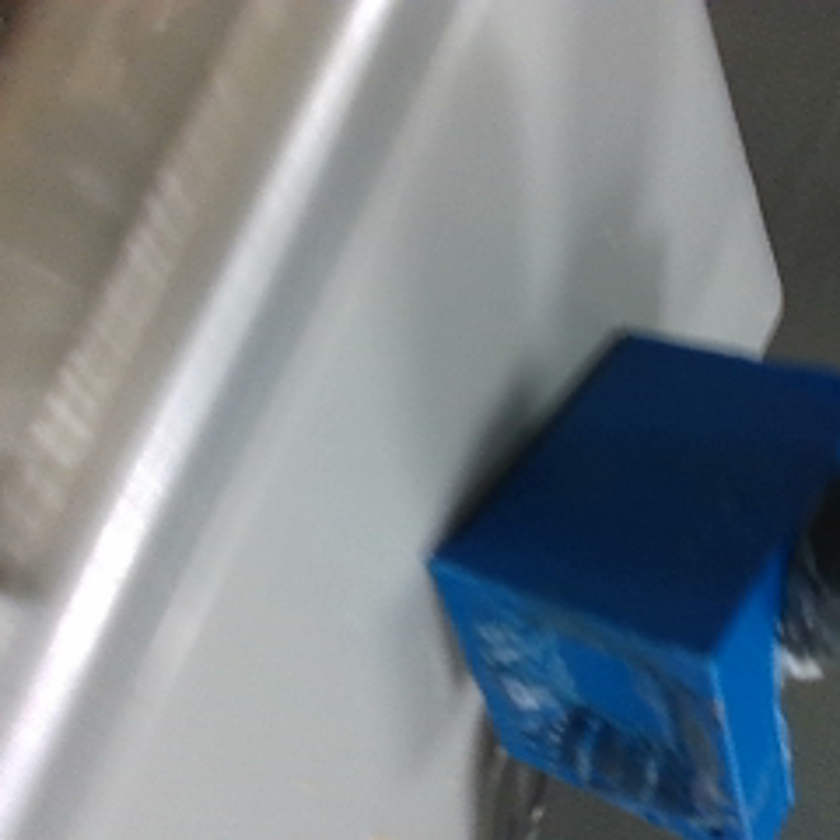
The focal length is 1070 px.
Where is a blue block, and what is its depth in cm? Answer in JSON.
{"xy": [659, 579], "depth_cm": 12.2}
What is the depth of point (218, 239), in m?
0.09
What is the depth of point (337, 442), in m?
0.10
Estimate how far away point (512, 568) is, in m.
0.13
